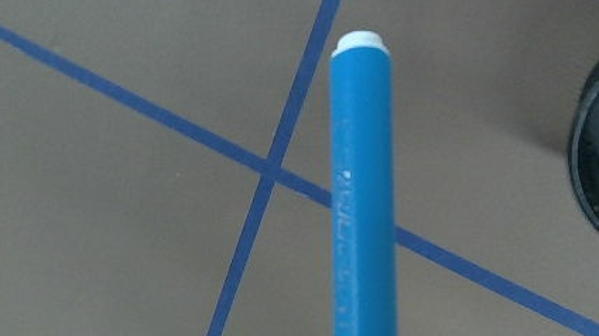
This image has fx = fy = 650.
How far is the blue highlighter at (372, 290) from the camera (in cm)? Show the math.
True span: about 1.5 cm
Endpoints: (333, 291), (395, 290)
Span in pixels = sqrt((395 - 333)^2 + (291 - 290)^2) = 62 px
Distance from the camera = focal length * true span / span in pixels = 650 * 1.5 / 62 = 15.7 cm
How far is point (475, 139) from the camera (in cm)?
35.3
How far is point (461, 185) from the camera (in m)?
0.363
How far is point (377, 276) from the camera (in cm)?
15.1
